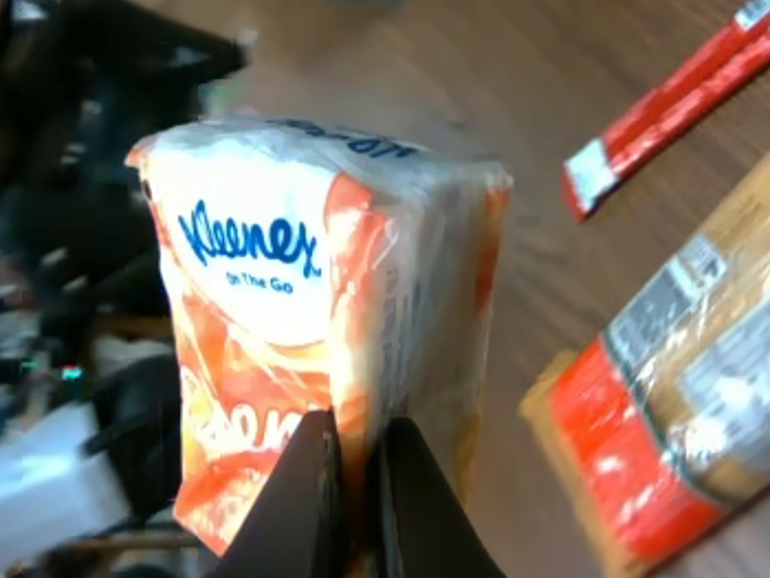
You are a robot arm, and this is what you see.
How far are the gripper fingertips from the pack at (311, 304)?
21 millimeters
